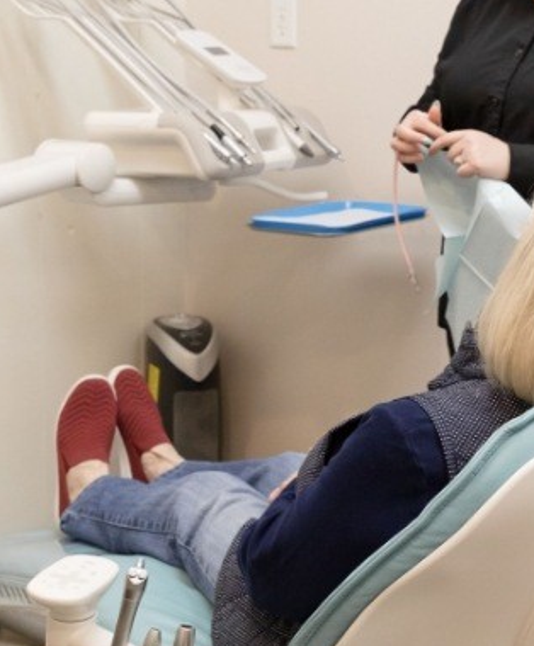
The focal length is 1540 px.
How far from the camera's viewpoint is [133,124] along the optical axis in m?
2.89

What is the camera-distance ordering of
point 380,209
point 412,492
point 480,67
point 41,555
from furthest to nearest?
point 380,209, point 480,67, point 41,555, point 412,492

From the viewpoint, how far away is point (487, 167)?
245 cm

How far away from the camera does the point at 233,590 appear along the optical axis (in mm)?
1901

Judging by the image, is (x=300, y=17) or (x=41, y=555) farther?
(x=300, y=17)

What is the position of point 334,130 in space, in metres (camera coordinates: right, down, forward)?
(0.15, -0.42, 3.31)

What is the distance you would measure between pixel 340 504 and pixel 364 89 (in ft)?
5.80

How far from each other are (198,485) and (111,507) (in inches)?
5.2

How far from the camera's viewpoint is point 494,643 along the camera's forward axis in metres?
1.62

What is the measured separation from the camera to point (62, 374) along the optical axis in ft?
11.0

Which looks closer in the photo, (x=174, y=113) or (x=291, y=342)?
(x=174, y=113)

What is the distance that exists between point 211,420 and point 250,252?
39cm

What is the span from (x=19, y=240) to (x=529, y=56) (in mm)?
1173

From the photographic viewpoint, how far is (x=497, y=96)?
2.58 meters

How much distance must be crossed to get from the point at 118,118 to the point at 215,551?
42.7 inches

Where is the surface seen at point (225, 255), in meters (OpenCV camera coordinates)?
(-0.10, -0.16, 3.55)

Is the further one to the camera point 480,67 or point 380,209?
point 380,209

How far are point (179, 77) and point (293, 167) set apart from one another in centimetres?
59

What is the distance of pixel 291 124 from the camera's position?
3078 millimetres

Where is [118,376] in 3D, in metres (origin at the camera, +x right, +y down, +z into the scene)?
(-0.26, 0.09, 2.66)

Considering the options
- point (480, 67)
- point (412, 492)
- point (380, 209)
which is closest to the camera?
point (412, 492)

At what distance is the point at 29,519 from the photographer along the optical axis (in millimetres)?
3335

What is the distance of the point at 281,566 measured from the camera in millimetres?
1712
